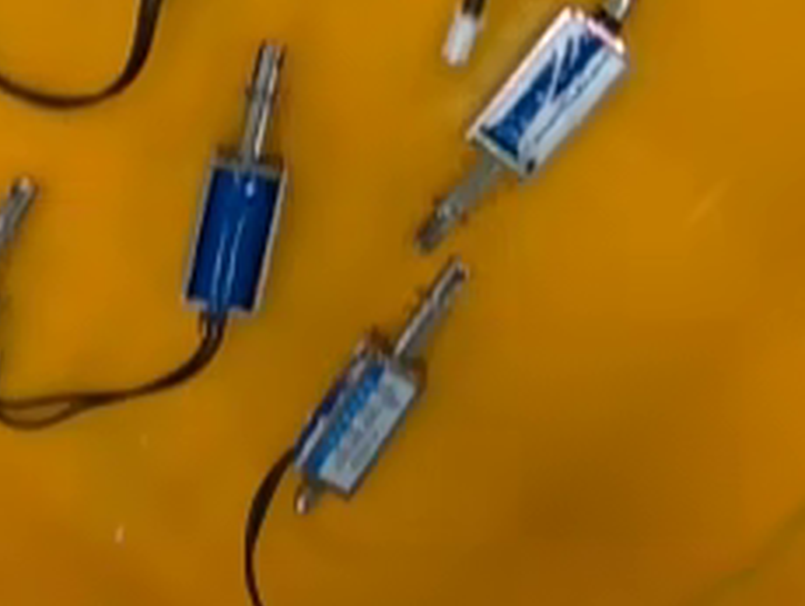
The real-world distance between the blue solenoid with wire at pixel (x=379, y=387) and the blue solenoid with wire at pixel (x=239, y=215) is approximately 43 millimetres.
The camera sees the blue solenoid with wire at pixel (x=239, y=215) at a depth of 258 millimetres.
